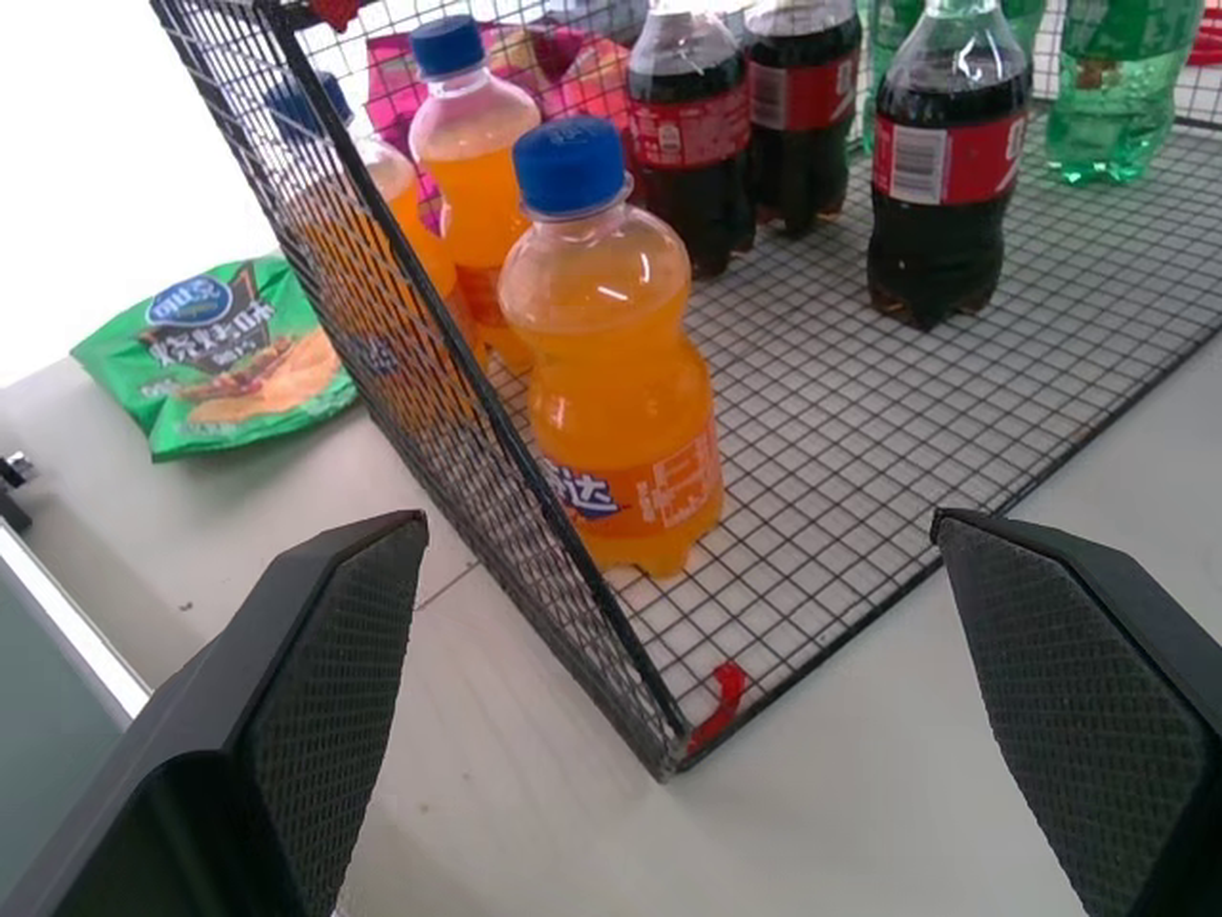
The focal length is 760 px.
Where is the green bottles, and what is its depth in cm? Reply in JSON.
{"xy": [1108, 77], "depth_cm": 38.9}
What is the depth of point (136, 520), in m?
0.372
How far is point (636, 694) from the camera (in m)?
0.212
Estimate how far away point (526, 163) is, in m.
0.204
